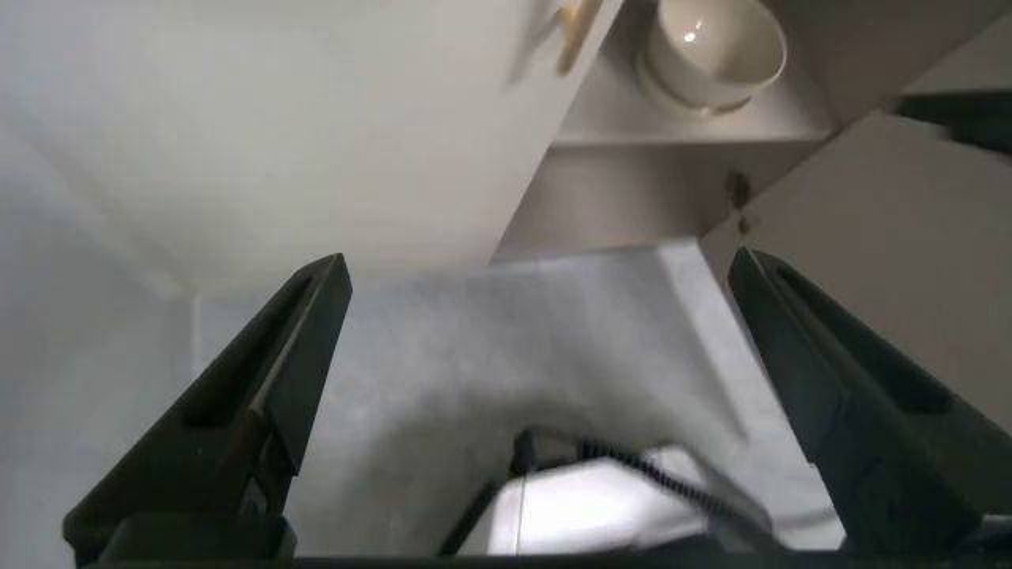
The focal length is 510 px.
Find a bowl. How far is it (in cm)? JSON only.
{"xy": [720, 46], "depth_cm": 56.2}
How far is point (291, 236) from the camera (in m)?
0.55
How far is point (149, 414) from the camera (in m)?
0.57
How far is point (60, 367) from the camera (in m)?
0.42
